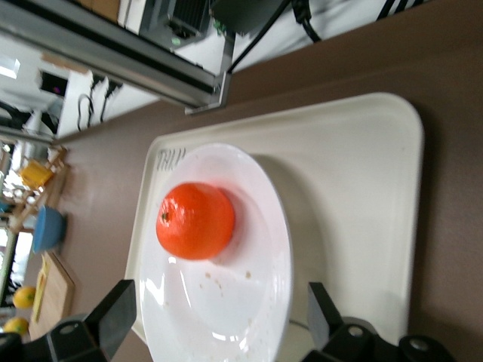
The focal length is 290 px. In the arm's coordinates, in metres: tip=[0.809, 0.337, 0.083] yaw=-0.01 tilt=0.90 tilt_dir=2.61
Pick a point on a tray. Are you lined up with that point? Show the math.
Tray: pixel (355, 189)
Spot straight below the gripper: (279, 284)
Error right in the picture ~ 0.044 m
Error up in the picture ~ 0.062 m
Picture right, in the arm's axes = (cos(yaw), sin(yaw)) = (cos(-0.01), sin(-0.01)) = (1.000, -0.010)
Picture up, in the arm's axes = (-sin(yaw), cos(yaw)) = (0.010, 1.000)
Move = error right * picture right + error up * picture up = 0.044 * (1.000, -0.010) + 0.062 * (0.010, 1.000) = (0.045, 0.062) m
Target = tip + move = (0.809, 0.337) + (0.045, 0.062) = (0.854, 0.399) m
Length of the move = sqrt(0.045**2 + 0.062**2) = 0.077 m
Lined up (within 0.02 m)? 0.077 >= 0.02, so no
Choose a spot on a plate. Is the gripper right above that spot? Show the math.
Plate: pixel (241, 302)
Spot straight below the gripper: (279, 284)
Error right in the picture ~ -0.072 m
Error up in the picture ~ -0.019 m
Picture right, in the arm's axes = (cos(yaw), sin(yaw)) = (cos(-0.01), sin(-0.01)) = (1.000, -0.010)
Picture up, in the arm's axes = (-sin(yaw), cos(yaw)) = (0.010, 1.000)
Move = error right * picture right + error up * picture up = -0.072 * (1.000, -0.010) + (-0.019) * (0.010, 1.000) = (-0.072, -0.018) m
Target = tip + move = (0.809, 0.337) + (-0.072, -0.018) = (0.737, 0.319) m
Length of the move = sqrt((-0.072)**2 + (-0.018)**2) = 0.074 m
Lined up (within 0.02 m)? 0.074 >= 0.02, so no
